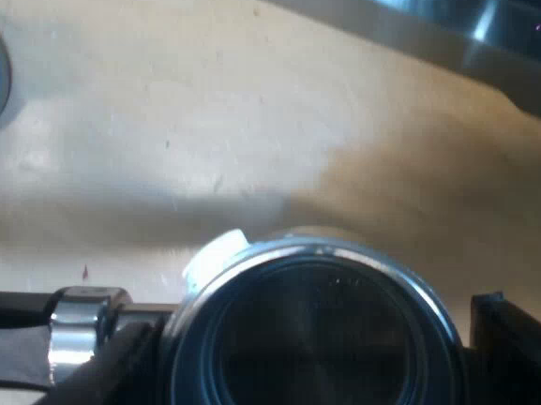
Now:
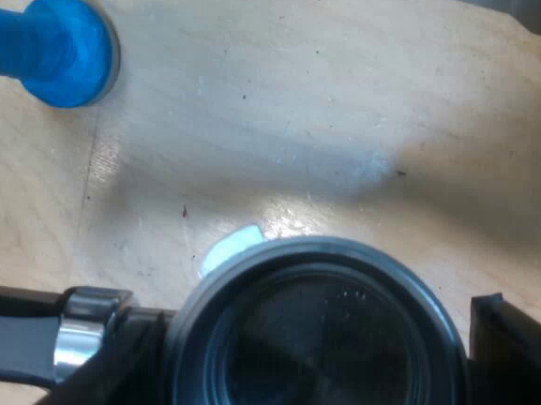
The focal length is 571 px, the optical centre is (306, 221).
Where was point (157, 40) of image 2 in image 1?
[59, 65]
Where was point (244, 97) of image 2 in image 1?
[166, 145]
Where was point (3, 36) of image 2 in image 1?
out of view
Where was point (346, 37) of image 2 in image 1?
[295, 90]
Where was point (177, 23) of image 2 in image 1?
[86, 47]
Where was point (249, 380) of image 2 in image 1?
moved
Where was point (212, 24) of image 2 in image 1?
[131, 54]
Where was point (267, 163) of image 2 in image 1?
[191, 226]
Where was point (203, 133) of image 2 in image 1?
[113, 183]
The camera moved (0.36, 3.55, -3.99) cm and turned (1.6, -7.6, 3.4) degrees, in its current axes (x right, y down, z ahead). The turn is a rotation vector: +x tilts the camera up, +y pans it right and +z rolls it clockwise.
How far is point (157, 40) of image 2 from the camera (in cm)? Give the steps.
In image 1: (59, 65)
Lens distortion: small
Without the rotation = (59, 65) rotated by (-1.6, 7.6, -3.4) degrees = (138, 101)
Parallax in y = 101 - 40 = 61 px
Pixels from centre = 101 - 221 = -120 px
Depth = (focal length * move down - pixels from centre * move ahead) / parallax = (571 * 3.55 - (-120) * (-3.99)) / 61 = (2027.05 - 478.8) / 61 = 1548.25 / 61 = 25.4 cm
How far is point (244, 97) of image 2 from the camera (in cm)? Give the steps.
In image 1: (166, 145)
Lens distortion: small
Without the rotation = (166, 145) rotated by (-1.6, 7.6, -3.4) degrees = (241, 169)
Parallax in y = 169 - 97 = 72 px
Pixels from centre = 169 - 221 = -52 px
Depth = (focal length * move down - pixels from centre * move ahead) / parallax = (571 * 3.55 - (-52) * (-3.99)) / 72 = (2027.05 - 207.48) / 72 = 1819.57 / 72 = 25.3 cm
